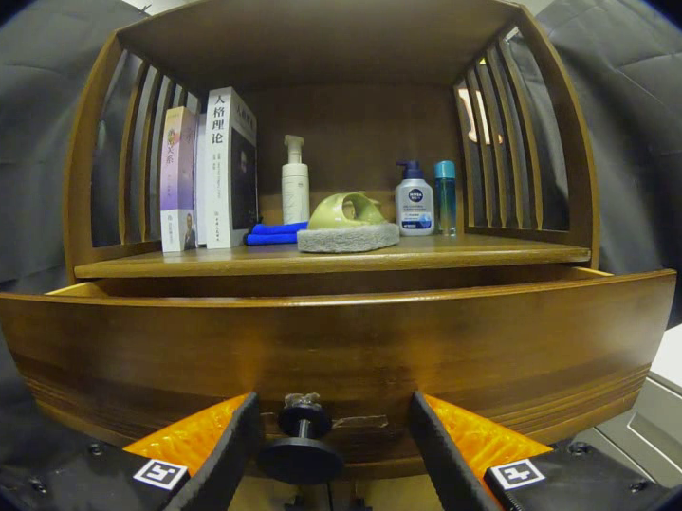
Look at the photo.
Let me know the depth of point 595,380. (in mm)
140 millimetres

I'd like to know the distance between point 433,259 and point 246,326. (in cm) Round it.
16 centimetres

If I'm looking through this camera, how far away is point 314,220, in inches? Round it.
11 inches

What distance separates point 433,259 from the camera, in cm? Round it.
24 centimetres

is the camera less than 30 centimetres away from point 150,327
yes

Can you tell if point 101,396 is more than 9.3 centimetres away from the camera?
yes

